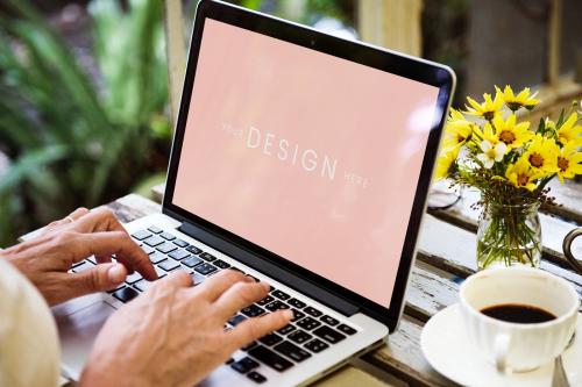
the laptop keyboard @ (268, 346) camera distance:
92.5cm
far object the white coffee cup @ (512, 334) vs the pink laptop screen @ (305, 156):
the pink laptop screen
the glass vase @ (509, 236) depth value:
100.1cm
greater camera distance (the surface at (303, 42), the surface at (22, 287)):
the surface at (303, 42)
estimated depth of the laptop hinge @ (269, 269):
102.4cm
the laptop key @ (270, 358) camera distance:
91.5cm
